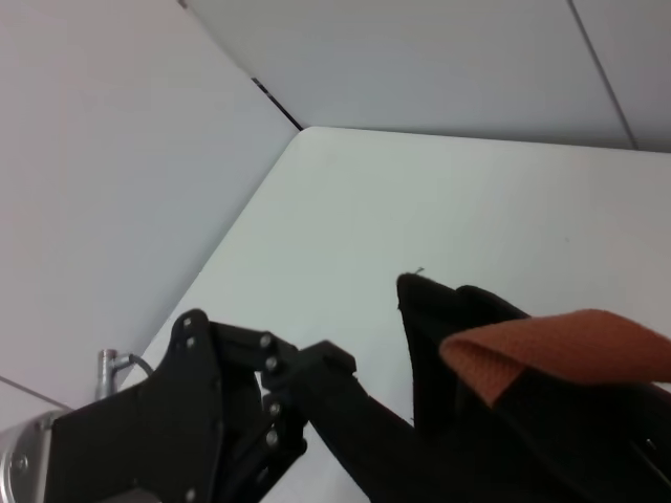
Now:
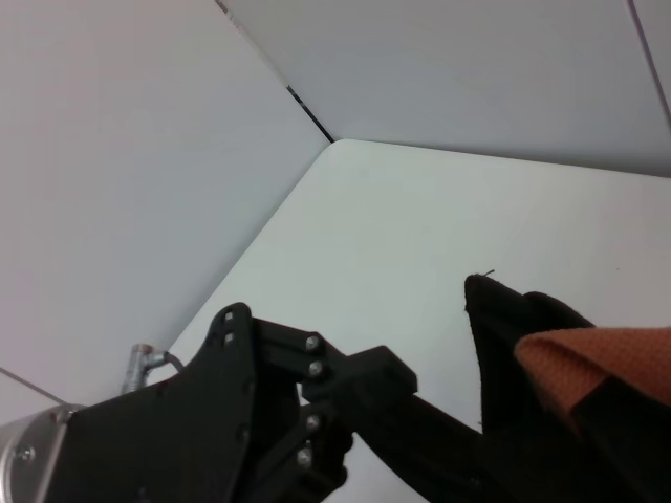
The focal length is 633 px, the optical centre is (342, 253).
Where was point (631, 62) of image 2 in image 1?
[573, 40]
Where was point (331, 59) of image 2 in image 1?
[292, 49]
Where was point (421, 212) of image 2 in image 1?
[388, 196]
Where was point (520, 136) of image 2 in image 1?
[478, 116]
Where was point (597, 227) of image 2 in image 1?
[551, 202]
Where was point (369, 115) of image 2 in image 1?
[334, 102]
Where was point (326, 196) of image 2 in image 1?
[297, 185]
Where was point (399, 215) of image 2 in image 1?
[367, 200]
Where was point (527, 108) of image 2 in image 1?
[482, 89]
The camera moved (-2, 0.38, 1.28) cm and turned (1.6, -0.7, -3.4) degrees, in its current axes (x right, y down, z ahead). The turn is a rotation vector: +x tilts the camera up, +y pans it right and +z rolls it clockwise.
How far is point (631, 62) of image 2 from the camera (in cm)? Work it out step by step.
Same point in image 1: (573, 40)
Lens distortion: small
With the camera's turn undone = (573, 40) rotated by (-1.6, 0.7, 3.4) degrees = (591, 73)
Parallax in x = 591 - 631 = -40 px
Pixels from centre = 591 - 342 = 249 px
Depth = (focal length * move right - pixels from centre * move ahead) / parallax = (633 * (-2) - 249 * 1.28) / (-40) = (-1266 - 318.72) / (-40) = -1584.72 / (-40) = 39.6 cm
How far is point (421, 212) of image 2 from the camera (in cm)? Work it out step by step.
Same point in image 1: (388, 196)
Lens distortion: small
With the camera's turn undone = (388, 196) rotated by (-1.6, 0.7, 3.4) degrees = (398, 217)
Parallax in x = 398 - 421 = -23 px
Pixels from centre = 398 - 342 = 56 px
Depth = (focal length * move right - pixels from centre * move ahead) / parallax = (633 * (-2) - 56 * 1.28) / (-23) = (-1266 - 71.68) / (-23) = -1337.68 / (-23) = 58.2 cm
